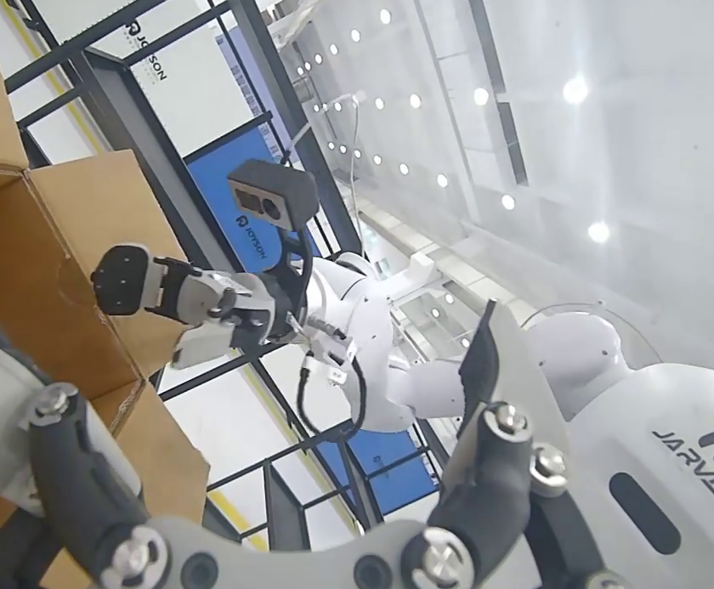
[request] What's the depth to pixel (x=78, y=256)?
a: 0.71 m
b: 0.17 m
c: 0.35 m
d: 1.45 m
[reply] c
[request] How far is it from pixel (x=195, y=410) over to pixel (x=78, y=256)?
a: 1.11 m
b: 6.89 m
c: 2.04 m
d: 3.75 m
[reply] c
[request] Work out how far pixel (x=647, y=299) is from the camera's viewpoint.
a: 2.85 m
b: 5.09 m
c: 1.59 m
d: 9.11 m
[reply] b
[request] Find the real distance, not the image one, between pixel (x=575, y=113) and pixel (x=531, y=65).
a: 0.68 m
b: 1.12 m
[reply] a
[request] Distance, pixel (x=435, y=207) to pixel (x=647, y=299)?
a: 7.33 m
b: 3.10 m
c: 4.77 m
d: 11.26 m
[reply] b
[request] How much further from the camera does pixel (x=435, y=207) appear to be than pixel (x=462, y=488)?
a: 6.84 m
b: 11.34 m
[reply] a
